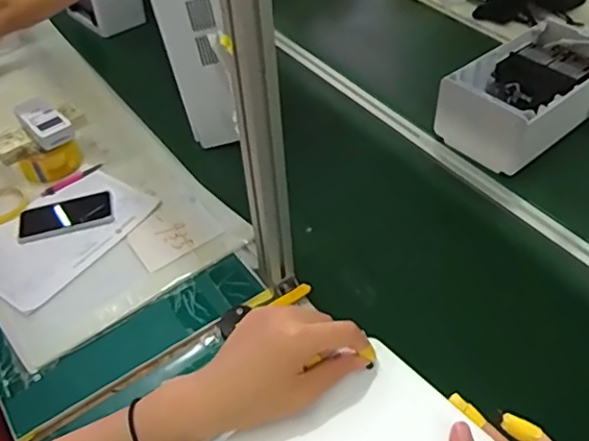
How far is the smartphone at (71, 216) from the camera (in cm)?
106.0
